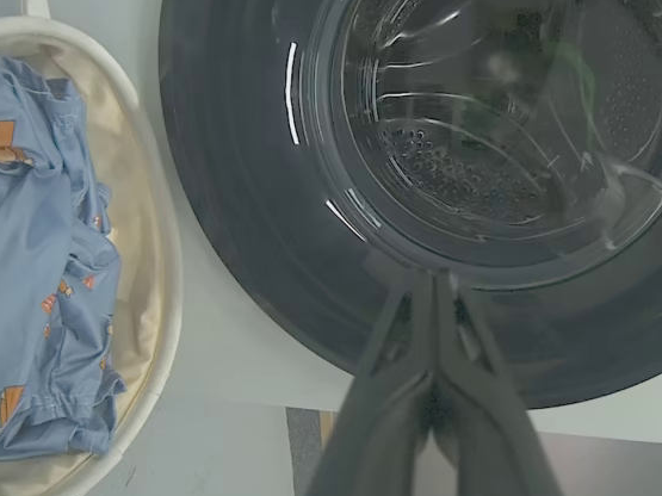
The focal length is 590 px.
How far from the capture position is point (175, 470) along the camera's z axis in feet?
3.248

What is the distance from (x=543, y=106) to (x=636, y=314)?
0.573 feet

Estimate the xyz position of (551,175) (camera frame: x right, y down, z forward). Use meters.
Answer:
(0.172, -0.056, 0.440)

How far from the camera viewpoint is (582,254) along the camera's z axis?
431 mm

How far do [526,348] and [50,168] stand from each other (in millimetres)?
350

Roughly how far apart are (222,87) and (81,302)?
17.6cm

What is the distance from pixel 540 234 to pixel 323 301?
182mm

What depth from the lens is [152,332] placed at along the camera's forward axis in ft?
1.737

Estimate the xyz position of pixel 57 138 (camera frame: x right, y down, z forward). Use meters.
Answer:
(-0.167, -0.068, 0.399)

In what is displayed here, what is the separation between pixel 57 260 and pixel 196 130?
12.8cm

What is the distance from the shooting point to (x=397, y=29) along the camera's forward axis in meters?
0.448

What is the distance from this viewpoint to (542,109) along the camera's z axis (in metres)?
0.433

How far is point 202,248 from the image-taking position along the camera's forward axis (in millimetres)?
542

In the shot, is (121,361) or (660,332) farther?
(121,361)

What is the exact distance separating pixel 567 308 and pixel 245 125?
283 millimetres

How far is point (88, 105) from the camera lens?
469 mm

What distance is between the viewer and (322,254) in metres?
0.485

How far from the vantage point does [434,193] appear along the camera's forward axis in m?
0.483

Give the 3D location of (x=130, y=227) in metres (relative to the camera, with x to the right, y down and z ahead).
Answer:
(-0.162, -0.017, 0.526)
